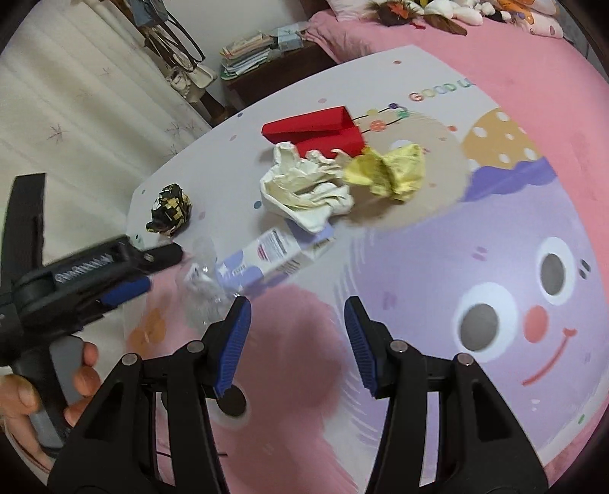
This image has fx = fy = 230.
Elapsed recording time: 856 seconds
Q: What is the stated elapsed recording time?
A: 856 seconds
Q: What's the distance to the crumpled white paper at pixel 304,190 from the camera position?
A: Its depth is about 17.8 cm.
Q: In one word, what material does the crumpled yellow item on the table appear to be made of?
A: Paper
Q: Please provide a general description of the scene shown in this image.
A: A table with a colourful cartoon-patterned surface holds several small items, including crumpled wads, a red object and a small carton. Black gripper jaws appear in the foreground, and a hand holds another black device at the left. A pink-covered bed and a pale curtain are visible around the table.
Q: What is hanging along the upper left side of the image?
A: It is a pale curtain.
